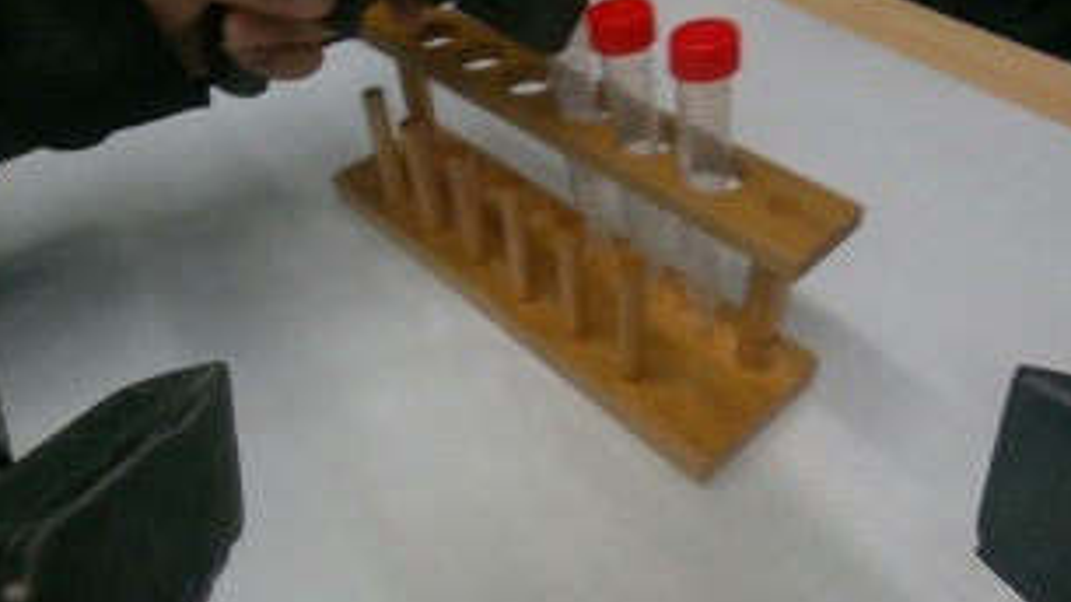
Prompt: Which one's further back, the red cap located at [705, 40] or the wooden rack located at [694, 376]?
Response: wooden rack

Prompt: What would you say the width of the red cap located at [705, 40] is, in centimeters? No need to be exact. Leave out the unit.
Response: 2

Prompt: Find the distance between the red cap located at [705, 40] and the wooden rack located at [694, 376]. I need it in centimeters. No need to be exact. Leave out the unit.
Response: 12

